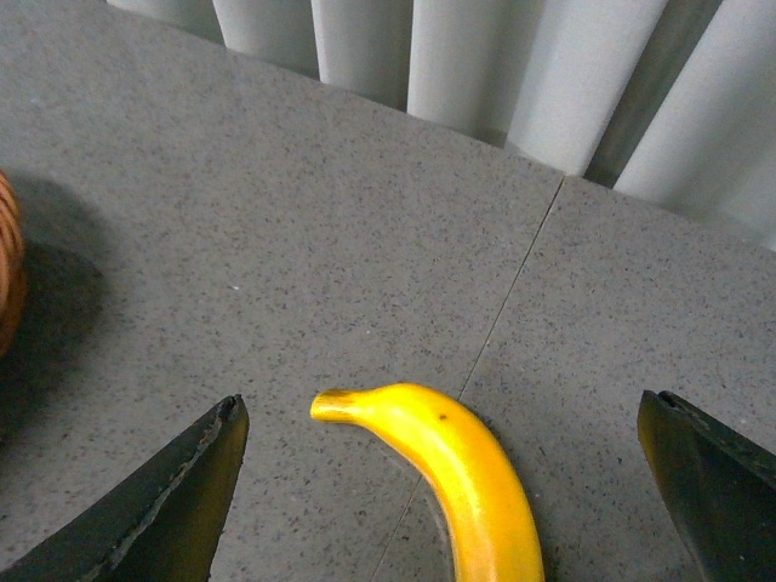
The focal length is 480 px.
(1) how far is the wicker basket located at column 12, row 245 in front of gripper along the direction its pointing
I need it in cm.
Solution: 15.0 centimeters.
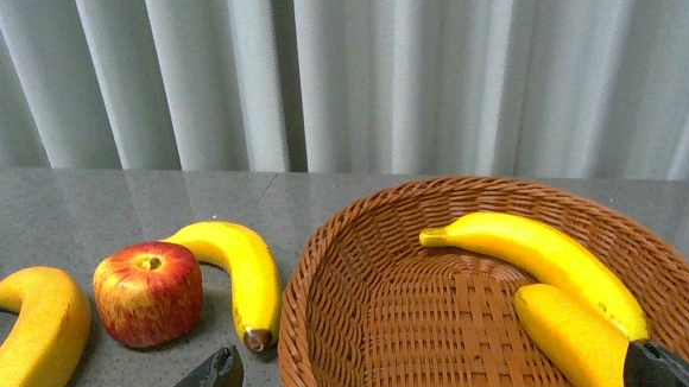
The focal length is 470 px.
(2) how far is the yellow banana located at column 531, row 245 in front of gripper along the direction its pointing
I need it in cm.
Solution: 25.2 centimeters.
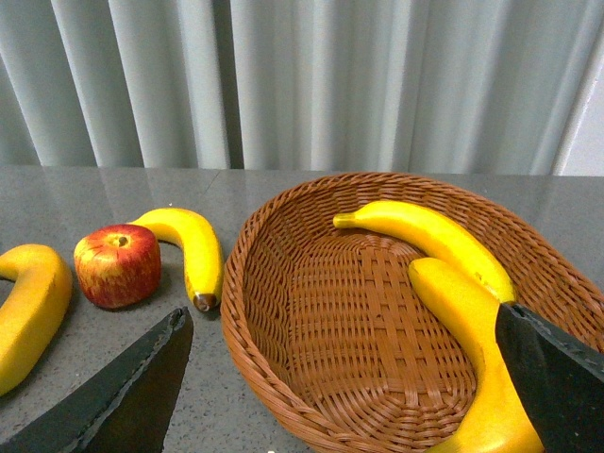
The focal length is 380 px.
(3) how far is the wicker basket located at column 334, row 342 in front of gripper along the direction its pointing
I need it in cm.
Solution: 12.9 centimeters.
